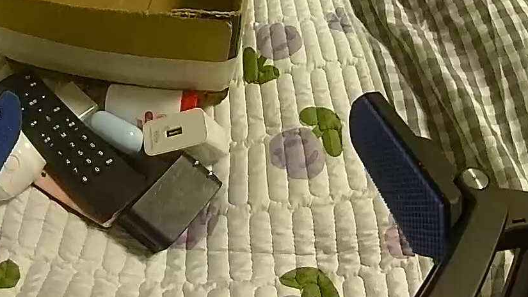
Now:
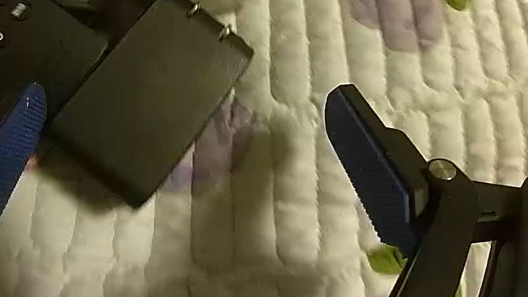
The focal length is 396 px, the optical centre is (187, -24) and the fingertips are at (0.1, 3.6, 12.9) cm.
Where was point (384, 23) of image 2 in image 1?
[289, 165]
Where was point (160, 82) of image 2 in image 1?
[180, 194]
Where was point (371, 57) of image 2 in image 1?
[280, 182]
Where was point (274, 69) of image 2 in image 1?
[229, 189]
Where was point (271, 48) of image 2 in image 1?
[229, 180]
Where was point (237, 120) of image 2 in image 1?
[210, 213]
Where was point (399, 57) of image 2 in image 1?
[296, 182]
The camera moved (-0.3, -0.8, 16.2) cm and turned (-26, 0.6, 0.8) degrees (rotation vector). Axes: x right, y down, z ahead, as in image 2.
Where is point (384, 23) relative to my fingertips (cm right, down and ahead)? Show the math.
In image 1: (289, 165)
Lens distortion: large, but it mostly cancels out here
With the camera's turn undone = (289, 165) rotated by (26, -0.6, -0.8) degrees = (276, -29)
Parallax in x = 276 - 384 = -108 px
Pixels from centre = 276 - 187 = 89 px
Depth = (focal length * move right - pixels from centre * move ahead) / parallax = (396 * (-0.3) - 89 * 16.2) / (-108) = (-118.8 - 1441.8) / (-108) = -1560.6 / (-108) = 14.4 cm
Right of the camera: about 7.9 cm
Down from the camera: about 1.9 cm
Offset = (right, down, depth) - fingertips = (7.9, 1.9, 14.4) - (0.1, 3.6, 12.9) = (7.8, -1.7, 1.5) cm
Would the fingertips close on that exact spot? no
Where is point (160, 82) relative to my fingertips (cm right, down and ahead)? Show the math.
In image 1: (180, 194)
Lens distortion: too large to triangulate
Depth by eye: about 11.2 cm
Right of the camera = (x - centre x) * depth / focal length = (160 - 187) * 11.2 / 396 = -0.8 cm
Down from the camera = (y - centre y) * depth / focal length = (82 - (-24)) * 11.2 / 396 = 3.0 cm
Offset = (right, down, depth) - fingertips = (-0.8, 3.0, 11.2) - (0.1, 3.6, 12.9) = (-0.9, -0.6, -1.7) cm
Would the fingertips close on that exact spot? yes
